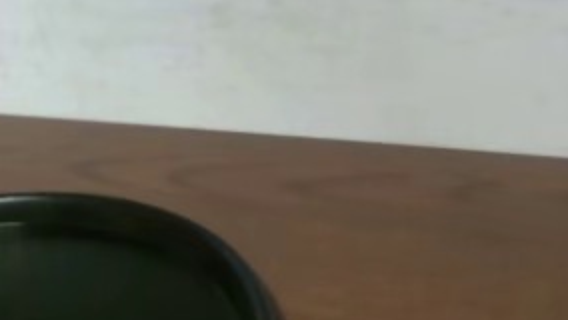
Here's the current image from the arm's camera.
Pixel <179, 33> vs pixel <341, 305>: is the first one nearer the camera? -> Nope.
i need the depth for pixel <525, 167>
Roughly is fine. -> 58 centimetres.
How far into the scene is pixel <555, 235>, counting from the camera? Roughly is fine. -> 47 centimetres.
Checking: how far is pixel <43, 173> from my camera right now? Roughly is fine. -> 58 centimetres.
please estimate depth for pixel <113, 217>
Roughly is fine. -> 48 centimetres.
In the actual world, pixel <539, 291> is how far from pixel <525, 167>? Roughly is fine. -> 20 centimetres.
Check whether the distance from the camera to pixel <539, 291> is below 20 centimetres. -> Nope.
